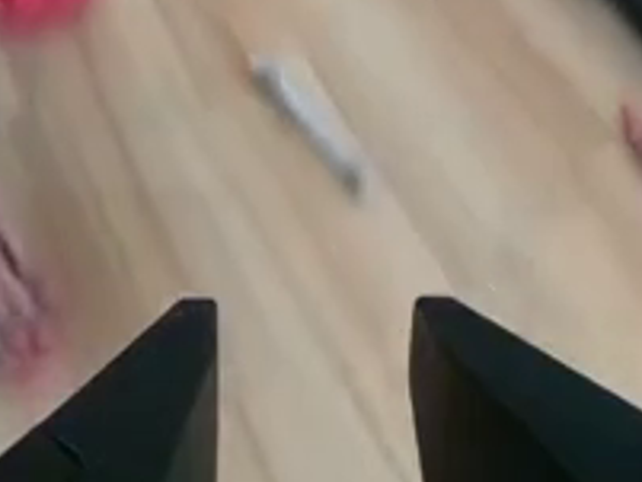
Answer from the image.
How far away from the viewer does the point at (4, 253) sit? 39 centimeters
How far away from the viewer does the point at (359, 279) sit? 40 centimeters
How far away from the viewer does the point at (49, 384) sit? 38 centimeters
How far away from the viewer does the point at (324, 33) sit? 46 centimeters
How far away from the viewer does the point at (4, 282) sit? 39 centimeters
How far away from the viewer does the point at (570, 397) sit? 8 centimeters
